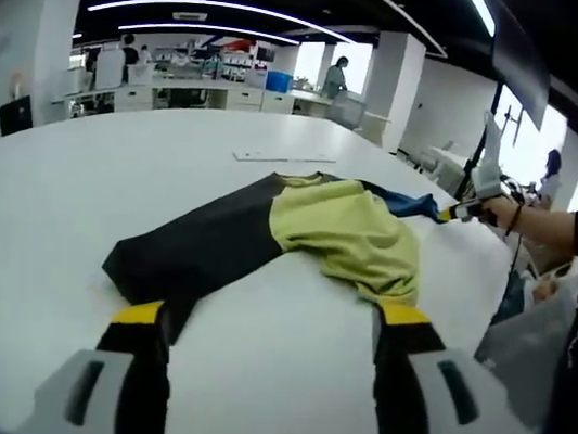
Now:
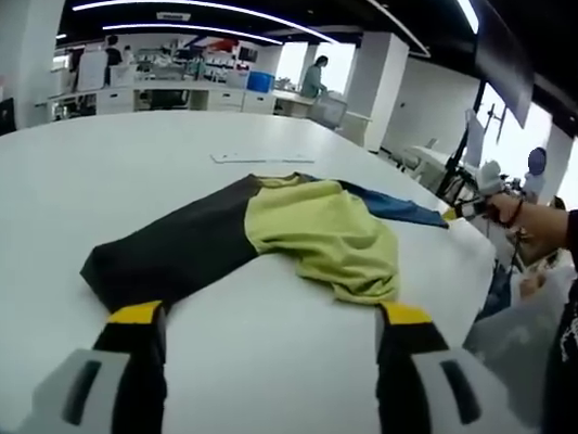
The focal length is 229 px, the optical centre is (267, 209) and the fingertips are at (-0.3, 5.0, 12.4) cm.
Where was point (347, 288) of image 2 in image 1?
[370, 288]
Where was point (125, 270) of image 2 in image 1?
[148, 265]
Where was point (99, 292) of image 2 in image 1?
[121, 286]
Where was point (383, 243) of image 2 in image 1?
[404, 243]
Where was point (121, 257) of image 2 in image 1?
[145, 252]
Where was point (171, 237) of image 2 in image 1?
[195, 233]
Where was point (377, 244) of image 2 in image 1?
[399, 244]
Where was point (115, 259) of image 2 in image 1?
[139, 254]
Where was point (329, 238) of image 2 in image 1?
[353, 237]
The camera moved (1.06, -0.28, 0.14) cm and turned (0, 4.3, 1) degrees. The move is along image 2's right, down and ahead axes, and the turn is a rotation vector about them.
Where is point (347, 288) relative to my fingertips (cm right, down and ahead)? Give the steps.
Same point in image 1: (370, 288)
Lens distortion: too large to triangulate
Depth: about 25.9 cm
Right of the camera: about 9.9 cm
Down from the camera: about 9.8 cm
From the fingertips = (right, down, depth) - fingertips = (9.9, 9.8, 25.9) - (-0.3, 5.0, 12.4) = (10.2, 4.8, 13.5) cm
Between the fingers? no
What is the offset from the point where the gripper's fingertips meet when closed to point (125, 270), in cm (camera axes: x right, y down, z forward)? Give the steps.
Same point in image 1: (148, 265)
Lens distortion: too large to triangulate
Depth: about 20.1 cm
Right of the camera: about -15.0 cm
Down from the camera: about 6.4 cm
From the fingertips = (right, down, depth) - fingertips = (-15.0, 6.4, 20.1) - (-0.3, 5.0, 12.4) = (-14.7, 1.4, 7.7) cm
Between the fingers? no
